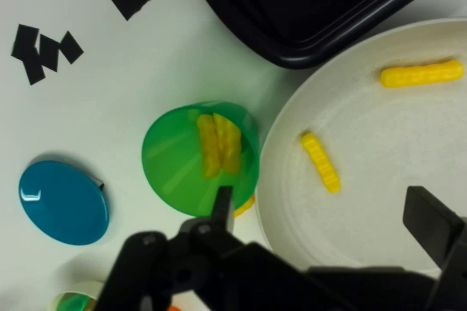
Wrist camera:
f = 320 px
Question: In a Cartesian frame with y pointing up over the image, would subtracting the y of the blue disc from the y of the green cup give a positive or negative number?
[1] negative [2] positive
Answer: [2] positive

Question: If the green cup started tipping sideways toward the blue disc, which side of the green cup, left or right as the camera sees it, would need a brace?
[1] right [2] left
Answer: [2] left

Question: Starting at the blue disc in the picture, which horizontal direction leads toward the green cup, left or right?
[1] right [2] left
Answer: [1] right

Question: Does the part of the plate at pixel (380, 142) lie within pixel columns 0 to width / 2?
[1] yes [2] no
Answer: [2] no

